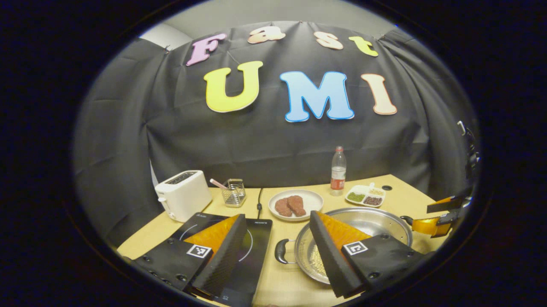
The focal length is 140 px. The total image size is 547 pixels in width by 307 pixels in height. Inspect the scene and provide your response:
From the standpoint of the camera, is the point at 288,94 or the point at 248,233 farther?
the point at 288,94

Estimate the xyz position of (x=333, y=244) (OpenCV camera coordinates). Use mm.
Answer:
(44, 74, 72)

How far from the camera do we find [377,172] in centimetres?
61.7

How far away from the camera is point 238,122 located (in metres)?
0.66

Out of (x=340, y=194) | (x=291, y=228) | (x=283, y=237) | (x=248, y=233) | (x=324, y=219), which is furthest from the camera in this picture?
(x=340, y=194)

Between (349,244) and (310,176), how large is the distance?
63.8 centimetres

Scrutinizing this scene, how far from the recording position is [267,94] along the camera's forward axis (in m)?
0.63

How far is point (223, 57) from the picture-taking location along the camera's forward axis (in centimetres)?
61.3

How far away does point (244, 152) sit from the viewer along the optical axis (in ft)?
2.27

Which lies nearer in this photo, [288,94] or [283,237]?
[283,237]

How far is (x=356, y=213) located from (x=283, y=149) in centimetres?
46.7

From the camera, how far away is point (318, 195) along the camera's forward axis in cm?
51.7

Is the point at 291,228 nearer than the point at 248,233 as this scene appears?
No

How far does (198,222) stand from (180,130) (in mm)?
627

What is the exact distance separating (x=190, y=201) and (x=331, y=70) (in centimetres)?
100.5

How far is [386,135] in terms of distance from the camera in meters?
0.57

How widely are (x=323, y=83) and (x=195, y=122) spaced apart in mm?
750

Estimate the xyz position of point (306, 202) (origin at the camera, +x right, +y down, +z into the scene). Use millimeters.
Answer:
(136, 218, 511)

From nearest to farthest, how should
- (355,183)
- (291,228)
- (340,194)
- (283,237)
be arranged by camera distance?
(283,237), (291,228), (340,194), (355,183)

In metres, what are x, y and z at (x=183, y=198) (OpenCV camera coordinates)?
(-0.333, 0.184, 0.402)

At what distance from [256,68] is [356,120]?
2.051 feet

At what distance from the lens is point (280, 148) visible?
26.47 inches

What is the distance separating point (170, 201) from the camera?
361 mm
